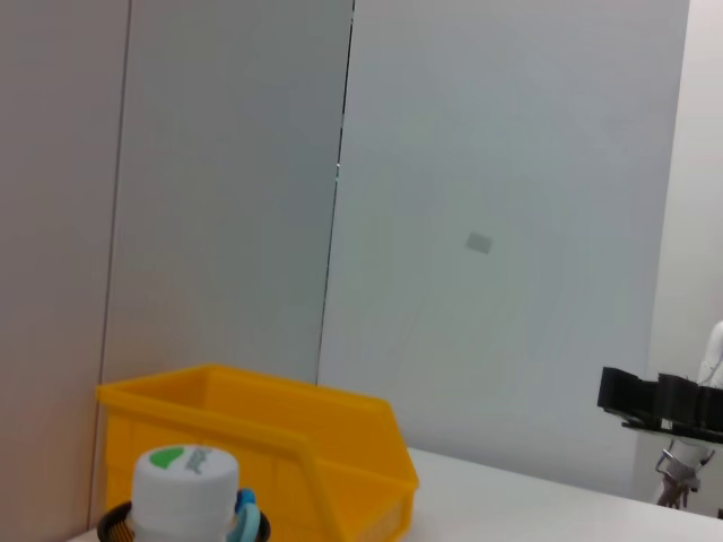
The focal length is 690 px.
camera to point (140, 235) distance pls
(in metres) A rough figure will do. -> 0.58
Do you think point (77, 411) or point (589, 331) is closer to the camera? -> point (77, 411)
which of point (299, 177) and point (59, 477) does the camera see from farther away -> point (299, 177)
Give me the range from the camera to point (379, 340). (in metres) A rough figure will do. -> 0.90
How far away from the viewer does point (103, 368) sit? (in metres) A rough figure will do. -> 0.55
What's the spatial distance between point (77, 411) and point (299, 177)? (in metres) A rough figure will do. -> 0.40
